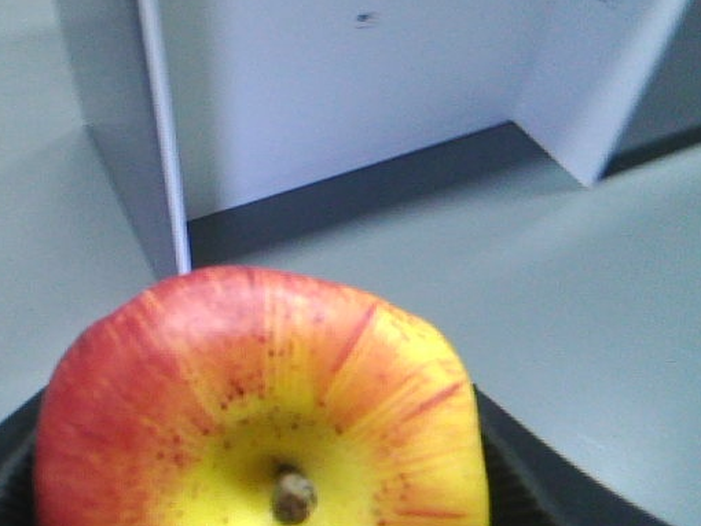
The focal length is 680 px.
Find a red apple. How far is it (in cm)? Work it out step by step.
Position in the image: (263, 447)
Opposite edges: (37, 438), (480, 438)
Size in pixels = 480 − 37 = 443 px
True size ≈ 5.8 cm
Distance = focal length × true size ÷ size in pixels = 680 × 5.8 ÷ 443 = 8.9 cm
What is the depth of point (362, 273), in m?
1.565
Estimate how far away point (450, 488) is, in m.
0.086
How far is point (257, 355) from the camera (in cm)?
8.8
